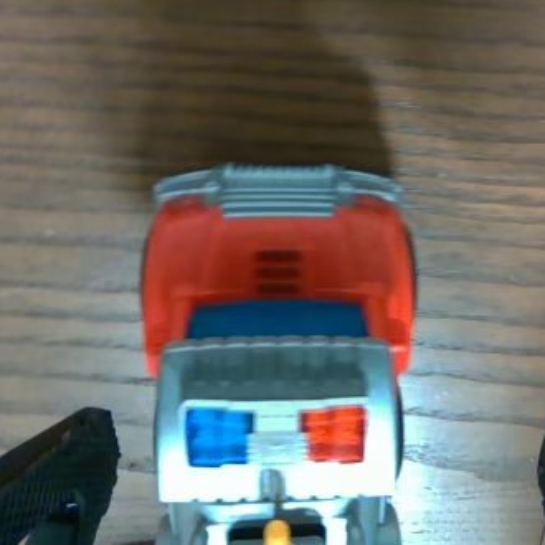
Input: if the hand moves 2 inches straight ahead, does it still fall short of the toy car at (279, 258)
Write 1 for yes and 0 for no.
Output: 0
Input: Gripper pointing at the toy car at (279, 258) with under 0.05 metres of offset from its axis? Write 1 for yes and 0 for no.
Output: 1
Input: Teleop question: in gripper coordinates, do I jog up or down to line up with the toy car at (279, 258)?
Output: up
